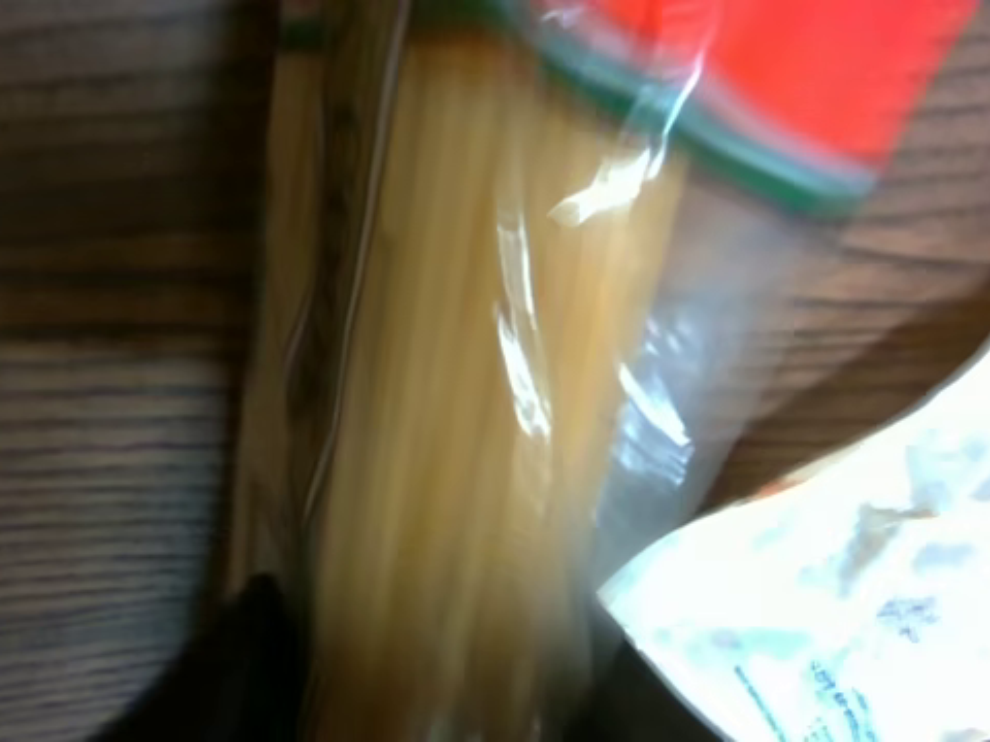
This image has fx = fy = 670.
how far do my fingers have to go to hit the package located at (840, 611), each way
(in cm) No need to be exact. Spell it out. Right: eleven centimetres, down: five centimetres, forward: five centimetres
